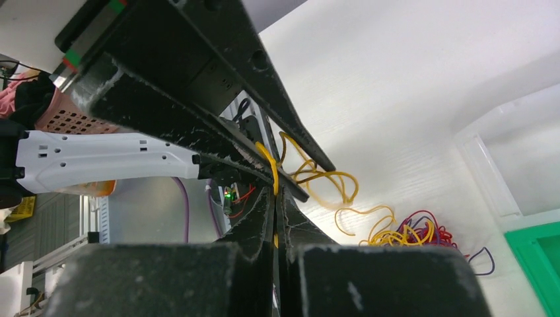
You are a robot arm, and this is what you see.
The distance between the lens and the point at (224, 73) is 0.153 metres.
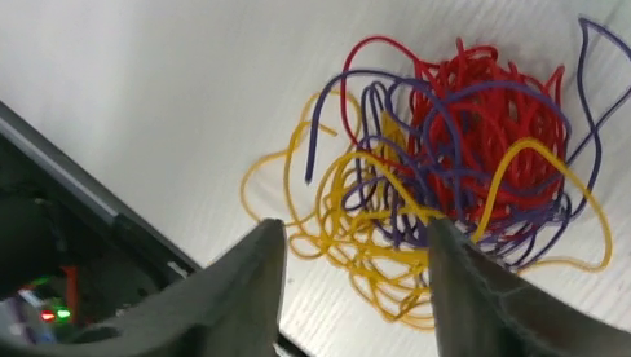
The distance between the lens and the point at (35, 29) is 0.345 metres.
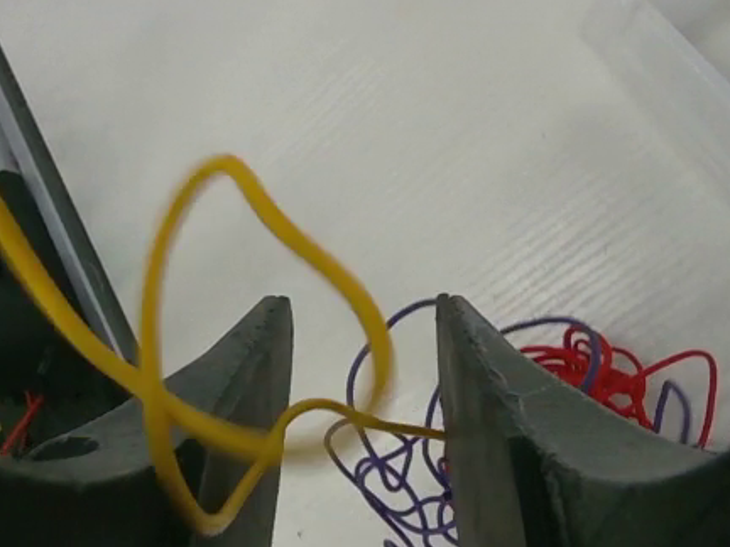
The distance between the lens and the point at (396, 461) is 0.297 metres.
